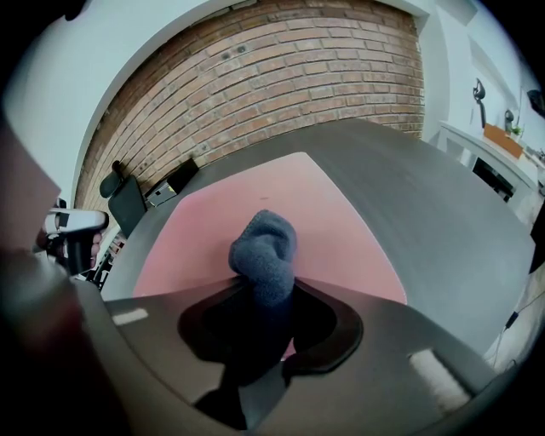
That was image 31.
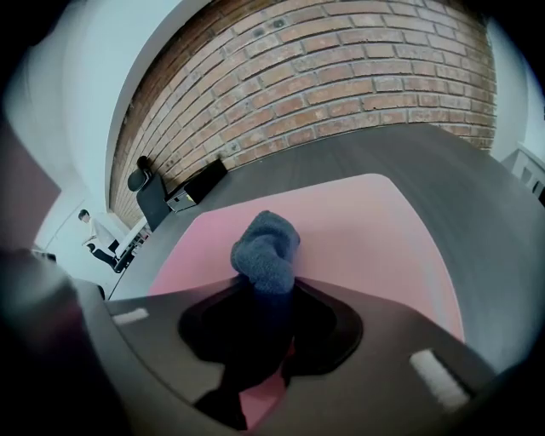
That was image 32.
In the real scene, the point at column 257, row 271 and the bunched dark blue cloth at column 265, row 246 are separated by 2.2 cm, point to point.
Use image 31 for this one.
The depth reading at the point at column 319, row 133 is 43.5 cm.
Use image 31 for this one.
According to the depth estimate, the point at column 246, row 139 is 58.5 cm from the camera.
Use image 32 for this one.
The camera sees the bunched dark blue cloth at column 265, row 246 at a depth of 10.1 cm.
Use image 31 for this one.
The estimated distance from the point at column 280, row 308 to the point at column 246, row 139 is 68.8 cm.
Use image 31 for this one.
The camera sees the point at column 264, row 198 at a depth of 23.9 cm.
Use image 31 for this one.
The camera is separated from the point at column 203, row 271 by 16.6 cm.
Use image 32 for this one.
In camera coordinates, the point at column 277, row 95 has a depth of 34.9 cm.
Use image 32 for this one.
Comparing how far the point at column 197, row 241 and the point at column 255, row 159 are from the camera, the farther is the point at column 255, row 159.
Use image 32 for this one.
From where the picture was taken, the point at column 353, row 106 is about 31.6 cm away.
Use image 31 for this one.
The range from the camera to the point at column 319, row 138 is 39.2 cm.
